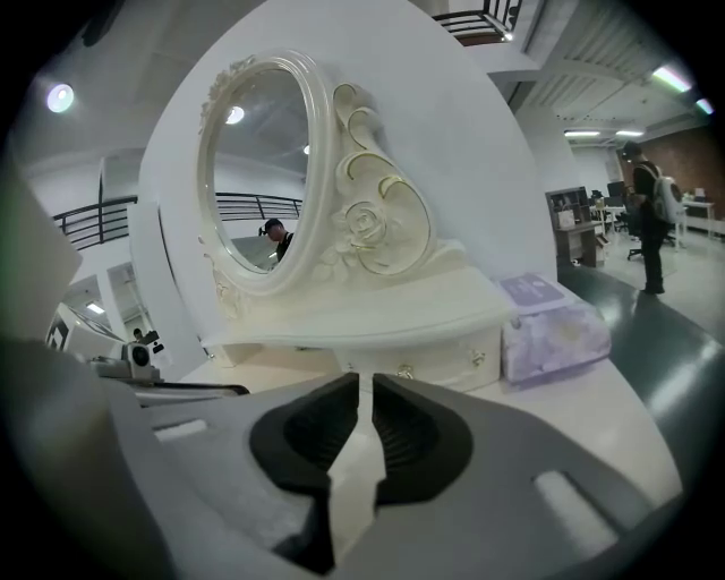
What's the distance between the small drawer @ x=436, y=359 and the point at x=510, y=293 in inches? 4.4 inches.
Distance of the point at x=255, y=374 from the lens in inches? 12.6 inches.
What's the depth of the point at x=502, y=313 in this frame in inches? 3.8 inches.
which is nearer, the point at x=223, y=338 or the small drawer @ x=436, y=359 The small drawer @ x=436, y=359.
